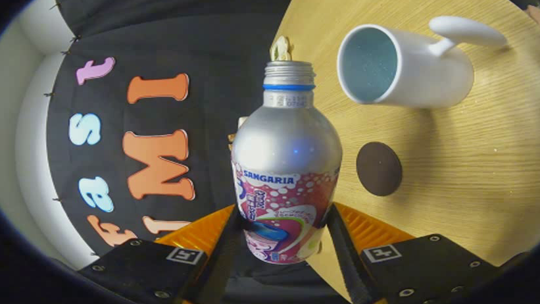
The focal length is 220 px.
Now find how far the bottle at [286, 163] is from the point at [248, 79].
66.2 cm
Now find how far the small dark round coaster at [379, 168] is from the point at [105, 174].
85.1 cm
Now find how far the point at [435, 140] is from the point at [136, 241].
21.3 cm
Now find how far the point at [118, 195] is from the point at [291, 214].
81.3 cm
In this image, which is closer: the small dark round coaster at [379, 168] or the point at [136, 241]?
the point at [136, 241]
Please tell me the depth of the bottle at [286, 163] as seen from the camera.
9.5 cm
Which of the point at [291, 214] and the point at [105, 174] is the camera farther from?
the point at [105, 174]
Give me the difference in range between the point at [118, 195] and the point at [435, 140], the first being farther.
51.4 cm
